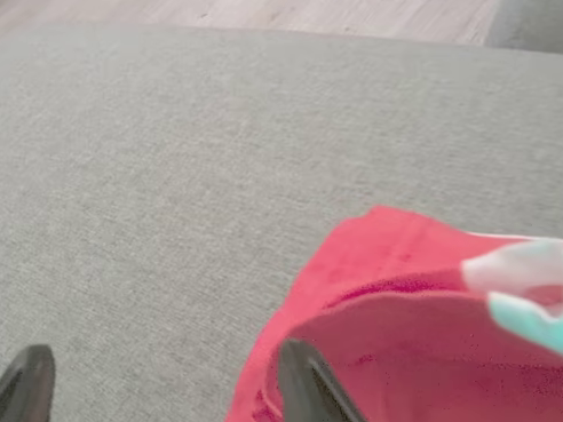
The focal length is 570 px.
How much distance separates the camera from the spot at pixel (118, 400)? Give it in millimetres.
Close to 204 millimetres.
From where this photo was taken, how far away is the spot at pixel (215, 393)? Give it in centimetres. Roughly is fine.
Estimated at 20 centimetres.
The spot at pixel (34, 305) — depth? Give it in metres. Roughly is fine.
Its depth is about 0.25 metres.
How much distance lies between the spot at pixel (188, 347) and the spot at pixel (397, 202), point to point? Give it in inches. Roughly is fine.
4 inches or so.
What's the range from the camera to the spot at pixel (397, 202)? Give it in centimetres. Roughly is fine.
Its depth is about 25 centimetres.
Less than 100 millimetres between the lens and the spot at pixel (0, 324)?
No
